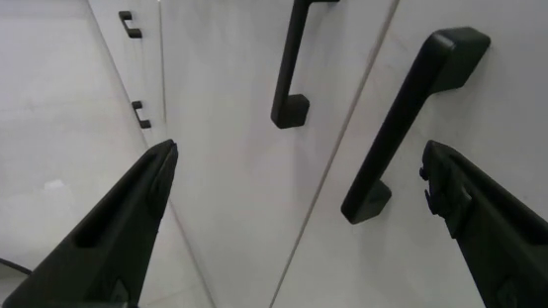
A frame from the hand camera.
The z-distance from the camera to the spot at (104, 140) is 969 millimeters.
The depth of the spot at (279, 204) is 275 millimeters.
The range from the camera to the spot at (216, 199) is 454 millimeters.
Measured in 3D, the distance from the spot at (434, 136) to the spot at (46, 89) is 1332 millimeters.
Looking through the camera, the spot at (434, 136) is about 130 millimeters away.
